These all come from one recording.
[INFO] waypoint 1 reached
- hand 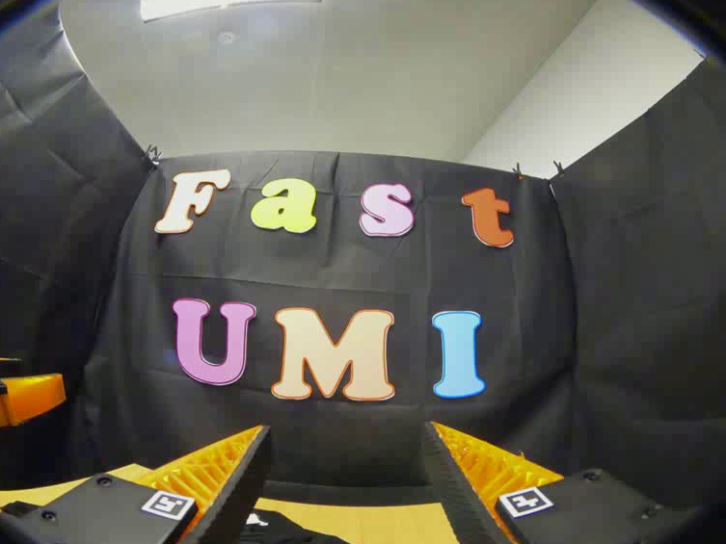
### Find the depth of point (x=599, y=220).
91.9 cm

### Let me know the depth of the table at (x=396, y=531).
45.8 cm

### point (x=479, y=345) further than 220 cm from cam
no

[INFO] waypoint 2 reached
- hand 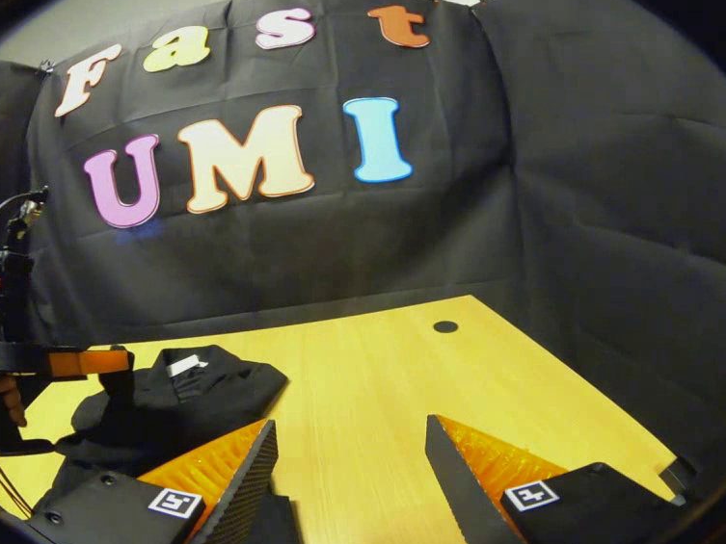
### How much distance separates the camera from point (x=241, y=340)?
66.2 cm

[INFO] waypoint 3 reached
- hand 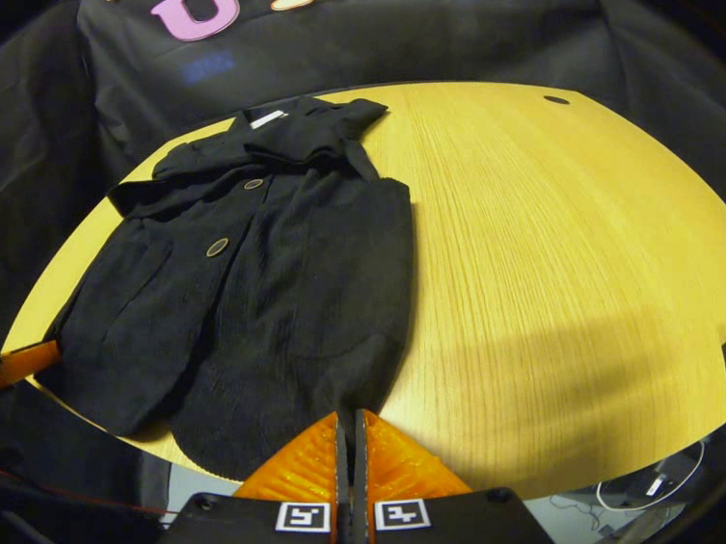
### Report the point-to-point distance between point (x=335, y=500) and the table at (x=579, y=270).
21.2 cm

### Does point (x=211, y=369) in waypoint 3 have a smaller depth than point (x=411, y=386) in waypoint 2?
yes

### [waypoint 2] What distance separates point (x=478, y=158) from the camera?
87.9 cm

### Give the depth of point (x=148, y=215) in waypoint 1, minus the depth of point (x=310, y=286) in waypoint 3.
81.2 cm

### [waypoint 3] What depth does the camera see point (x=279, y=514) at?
5.5 cm

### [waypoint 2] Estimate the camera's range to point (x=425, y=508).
22.1 cm

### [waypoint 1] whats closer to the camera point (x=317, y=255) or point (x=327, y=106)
point (x=317, y=255)

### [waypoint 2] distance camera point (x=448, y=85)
81.5 cm

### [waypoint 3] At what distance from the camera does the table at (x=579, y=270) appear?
18.5 cm

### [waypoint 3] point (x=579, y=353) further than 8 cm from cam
yes

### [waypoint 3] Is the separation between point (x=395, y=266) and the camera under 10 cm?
no

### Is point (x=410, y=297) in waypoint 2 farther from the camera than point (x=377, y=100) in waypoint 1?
no

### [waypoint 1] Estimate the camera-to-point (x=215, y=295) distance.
93.6 cm

